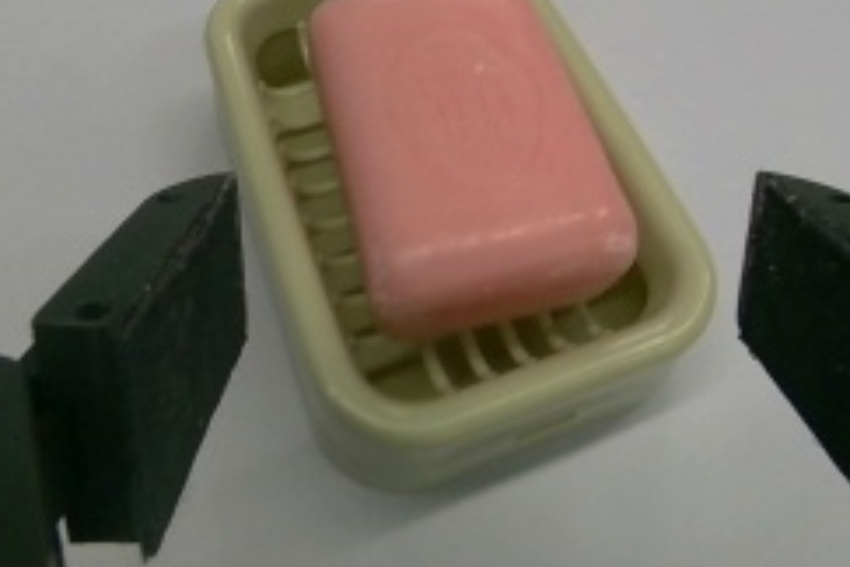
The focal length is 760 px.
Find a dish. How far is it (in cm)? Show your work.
Pixel: (327, 274)
Opposite edges: (265, 255), (639, 137)
Apparent span = √((639 - 265)² + (255 - 137)²) = 392 px
Real span ≈ 8.5 cm
Depth = focal length × real span / apparent span = 760 × 8.5 / 392 = 16.5 cm
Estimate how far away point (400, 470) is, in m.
0.144
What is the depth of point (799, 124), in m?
0.217
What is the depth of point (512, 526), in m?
0.155
